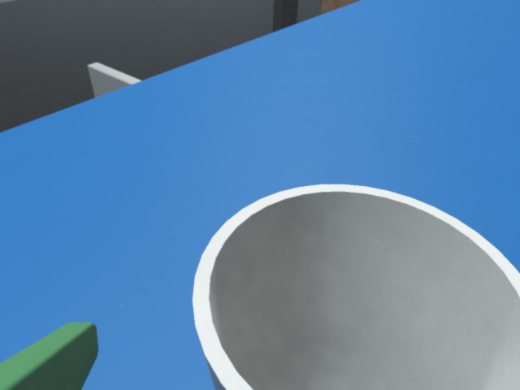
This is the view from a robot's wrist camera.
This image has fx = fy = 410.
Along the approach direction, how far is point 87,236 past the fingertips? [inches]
~5.1 inches.
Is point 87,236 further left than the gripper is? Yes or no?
Yes.
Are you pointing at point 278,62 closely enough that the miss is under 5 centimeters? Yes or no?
No.
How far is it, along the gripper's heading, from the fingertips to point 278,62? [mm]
~385 millimeters.
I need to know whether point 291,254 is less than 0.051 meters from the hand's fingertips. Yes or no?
Yes.
